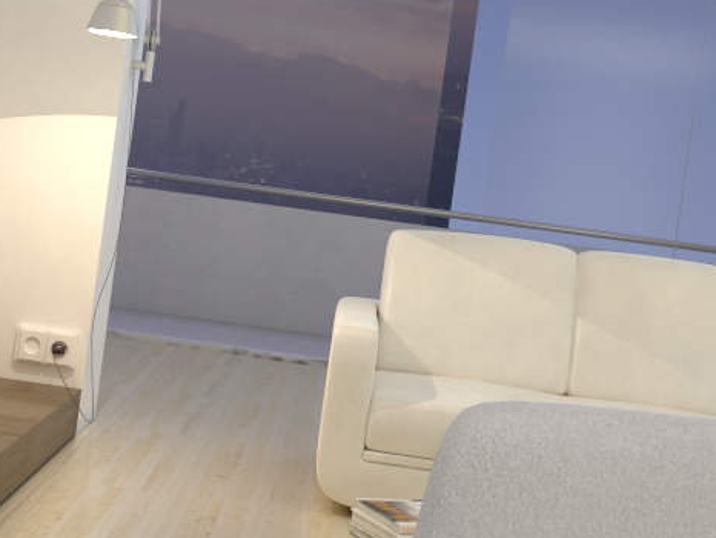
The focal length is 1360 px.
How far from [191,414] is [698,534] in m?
4.58

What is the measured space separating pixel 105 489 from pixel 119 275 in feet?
14.5

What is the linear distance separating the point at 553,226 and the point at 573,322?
2571 mm

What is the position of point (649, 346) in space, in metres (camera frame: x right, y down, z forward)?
(0.95, 0.25, 4.57)

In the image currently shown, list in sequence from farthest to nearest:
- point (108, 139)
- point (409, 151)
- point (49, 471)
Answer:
1. point (409, 151)
2. point (108, 139)
3. point (49, 471)

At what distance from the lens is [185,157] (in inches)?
481

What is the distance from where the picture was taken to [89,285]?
454cm

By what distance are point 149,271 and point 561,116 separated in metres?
2.70

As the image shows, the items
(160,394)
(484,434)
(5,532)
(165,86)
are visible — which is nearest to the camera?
(484,434)

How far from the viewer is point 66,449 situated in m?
4.37

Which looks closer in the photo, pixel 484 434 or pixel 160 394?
pixel 484 434

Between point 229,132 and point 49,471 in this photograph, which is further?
point 229,132

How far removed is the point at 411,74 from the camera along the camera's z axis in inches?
545

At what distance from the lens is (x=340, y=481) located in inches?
158

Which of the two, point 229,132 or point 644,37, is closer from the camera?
point 644,37

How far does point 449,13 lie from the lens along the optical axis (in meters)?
14.1

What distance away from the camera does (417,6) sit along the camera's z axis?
13780mm

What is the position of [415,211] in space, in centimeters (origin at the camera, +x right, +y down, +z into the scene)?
(34, -35, 826)

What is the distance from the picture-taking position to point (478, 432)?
884mm

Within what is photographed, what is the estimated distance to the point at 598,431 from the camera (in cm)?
86

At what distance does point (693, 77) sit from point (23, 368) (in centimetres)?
405

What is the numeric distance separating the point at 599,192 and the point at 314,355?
1.72 m

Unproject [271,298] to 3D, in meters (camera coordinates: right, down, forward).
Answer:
(-0.53, 0.18, 8.26)
